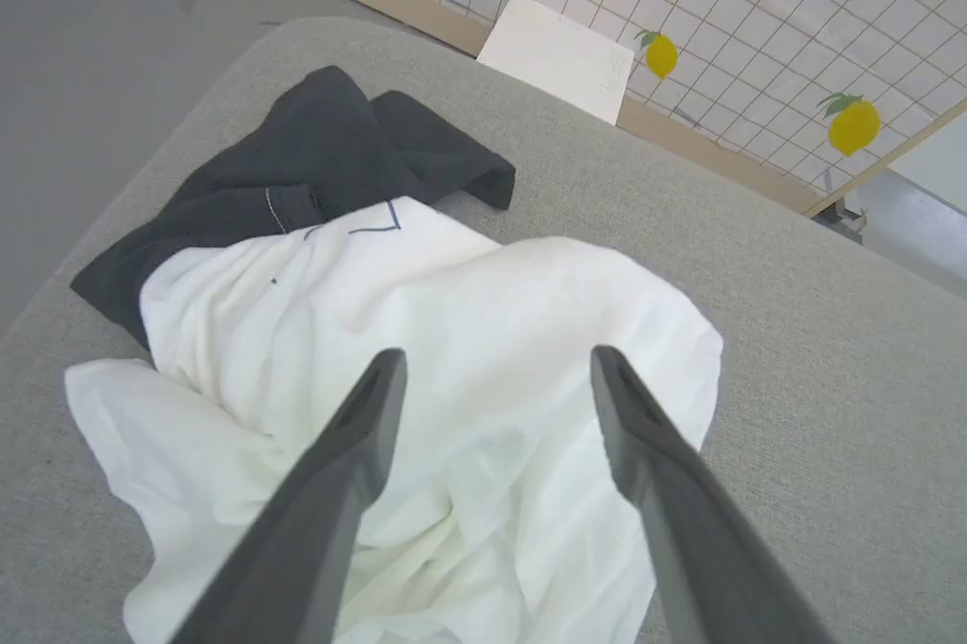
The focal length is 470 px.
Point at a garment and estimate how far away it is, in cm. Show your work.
Position in the image: (341, 151)
Edge pixels: (90, 262), (450, 124)
Span in the image = √((450 - 90)² + (262 - 124)²) = 386 px
Physical span ≈ 21.6 cm
Distance from the camera = focal length × physical span / span in the image = 470 × 21.6 / 386 = 26.3 cm
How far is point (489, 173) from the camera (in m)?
0.291
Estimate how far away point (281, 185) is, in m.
0.248
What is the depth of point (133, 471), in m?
0.180
